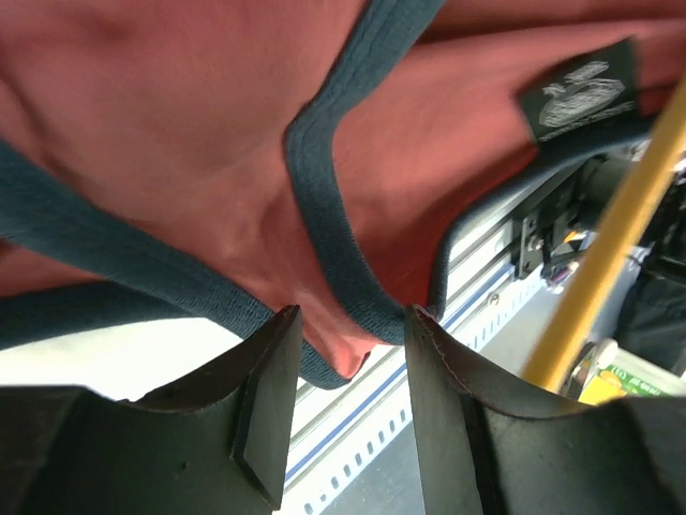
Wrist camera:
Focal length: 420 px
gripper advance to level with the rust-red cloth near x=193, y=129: 0.5in
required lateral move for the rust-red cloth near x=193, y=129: left
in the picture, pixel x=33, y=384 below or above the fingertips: below
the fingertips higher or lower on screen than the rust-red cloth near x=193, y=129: lower
